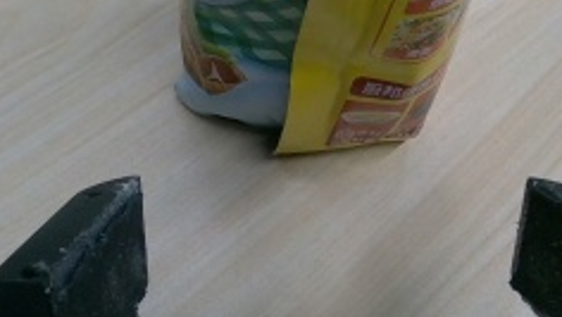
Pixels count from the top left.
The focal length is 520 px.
(1) Looking at this photo, what's the depth of the surface at (401,179)?
Solution: 160 mm
(2) How much deeper does the surface at (539,63) sit in the image than the surface at (194,67)?
Solution: 49 mm
(3) In this picture, how far from the camera is the surface at (313,141)?
Solution: 146 mm
(4) How far does the camera sit from the surface at (34,10)?
Solution: 187 mm
(5) What's the distance from my viewpoint to the surface at (496,210)?
Solution: 156 mm
